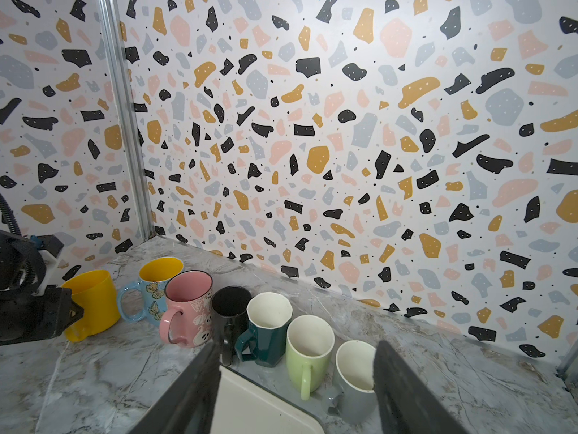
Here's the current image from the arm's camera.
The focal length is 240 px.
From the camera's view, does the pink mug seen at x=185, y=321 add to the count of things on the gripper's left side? yes
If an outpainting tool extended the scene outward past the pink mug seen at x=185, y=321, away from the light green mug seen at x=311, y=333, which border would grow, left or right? left
